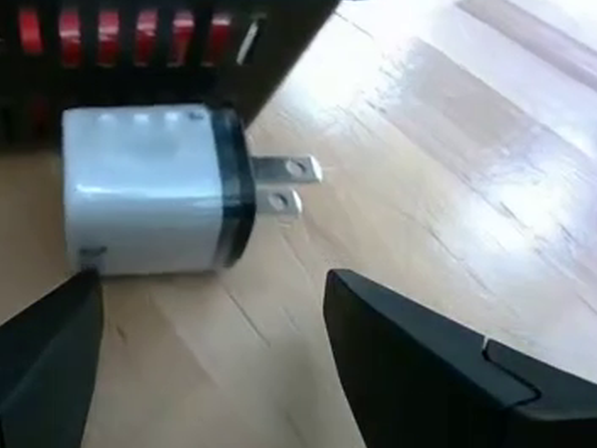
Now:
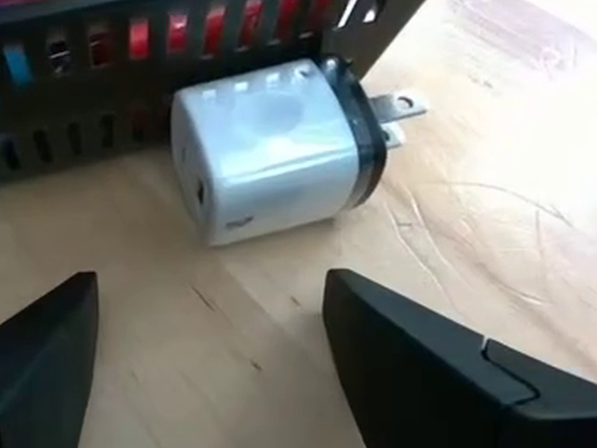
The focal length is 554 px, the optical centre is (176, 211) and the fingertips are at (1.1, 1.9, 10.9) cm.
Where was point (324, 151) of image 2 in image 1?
[189, 194]
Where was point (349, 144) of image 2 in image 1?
[215, 192]
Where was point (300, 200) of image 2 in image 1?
[158, 240]
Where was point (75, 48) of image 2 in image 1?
out of view
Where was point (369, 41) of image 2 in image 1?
[257, 87]
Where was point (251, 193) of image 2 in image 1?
[105, 220]
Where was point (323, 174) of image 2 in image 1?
[184, 218]
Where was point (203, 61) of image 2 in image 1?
[97, 69]
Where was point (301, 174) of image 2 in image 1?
[161, 212]
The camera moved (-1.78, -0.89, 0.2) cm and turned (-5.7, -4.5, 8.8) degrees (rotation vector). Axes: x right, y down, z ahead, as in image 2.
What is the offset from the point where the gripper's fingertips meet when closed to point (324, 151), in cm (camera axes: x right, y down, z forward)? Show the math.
In image 1: (189, 194)
Lens distortion: small
Without the rotation = (189, 194) rotated by (5.7, 4.5, -8.8) degrees = (226, 133)
Parallax in x = 226 - 324 = -98 px
Pixels from centre = 226 - 176 = 50 px
Depth = (focal length * move right - pixels from centre * move ahead) / parallax = (554 * (-1.78) - 50 * 0.2) / (-98) = (-986.12 - 10) / (-98) = -996.12 / (-98) = 10.2 cm
Right of the camera = (x - centre x) * depth / focal length = (324 - 176) * 10.2 / 554 = 2.7 cm
Down from the camera = (y - centre y) * depth / focal length = (151 - 211) * 10.2 / 554 = -1.1 cm
From the fingertips = (right, down, depth) - fingertips = (2.7, -1.1, 10.2) - (1.1, 1.9, 10.9) = (1.6, -3.0, -0.7) cm
Between the fingers? no
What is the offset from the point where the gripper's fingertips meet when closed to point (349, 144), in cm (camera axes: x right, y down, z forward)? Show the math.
In image 1: (215, 192)
Lens distortion: small
Without the rotation = (215, 192) rotated by (5.7, 4.5, -8.8) degrees = (252, 127)
Parallax in x = 252 - 349 = -97 px
Pixels from centre = 252 - 176 = 76 px
Depth = (focal length * move right - pixels from centre * move ahead) / parallax = (554 * (-1.78) - 76 * 0.2) / (-97) = (-986.12 - 15.2) / (-97) = -1001.32 / (-97) = 10.3 cm
Right of the camera = (x - centre x) * depth / focal length = (349 - 176) * 10.3 / 554 = 3.2 cm
Down from the camera = (y - centre y) * depth / focal length = (144 - 211) * 10.3 / 554 = -1.2 cm
From the fingertips = (right, down, depth) - fingertips = (3.2, -1.2, 10.3) - (1.1, 1.9, 10.9) = (2.1, -3.1, -0.6) cm
Between the fingers? no
